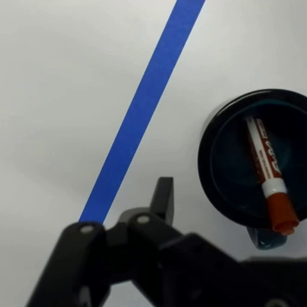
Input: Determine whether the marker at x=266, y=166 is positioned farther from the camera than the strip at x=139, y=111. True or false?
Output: false
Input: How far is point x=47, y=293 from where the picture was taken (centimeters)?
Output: 8.5
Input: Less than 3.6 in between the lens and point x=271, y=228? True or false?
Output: false
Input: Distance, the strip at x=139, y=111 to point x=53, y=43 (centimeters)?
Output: 9.9
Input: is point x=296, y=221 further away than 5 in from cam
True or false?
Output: true
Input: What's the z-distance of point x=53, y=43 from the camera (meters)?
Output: 0.305
